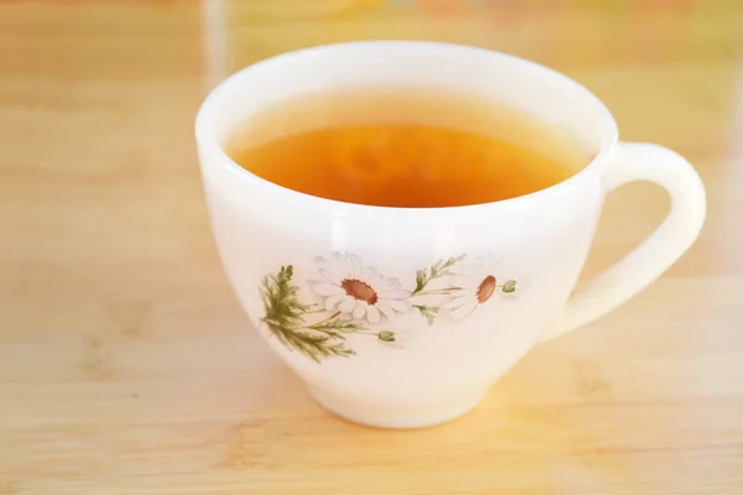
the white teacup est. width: 9.7 cm
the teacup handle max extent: 4.8 cm
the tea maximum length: 8.6 cm
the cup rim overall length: 8.7 cm
